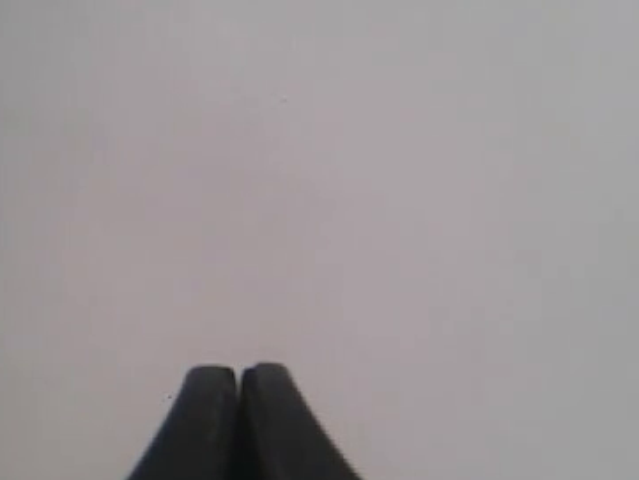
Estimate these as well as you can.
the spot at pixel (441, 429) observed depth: 0.667 m.
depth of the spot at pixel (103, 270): 0.693 m.
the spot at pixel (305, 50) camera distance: 0.627 m.
